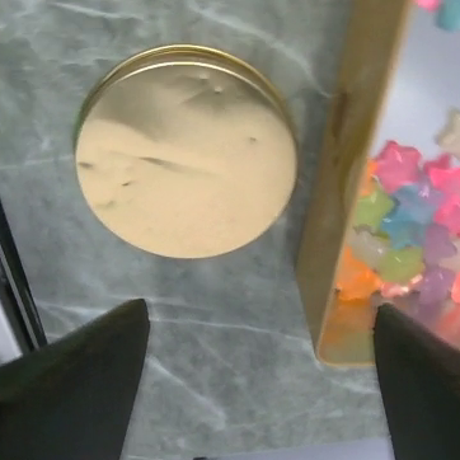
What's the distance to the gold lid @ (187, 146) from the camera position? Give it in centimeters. The gold lid @ (187, 146) sits about 18.1 cm away.
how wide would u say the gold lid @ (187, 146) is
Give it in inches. The gold lid @ (187, 146): about 3.1 in.
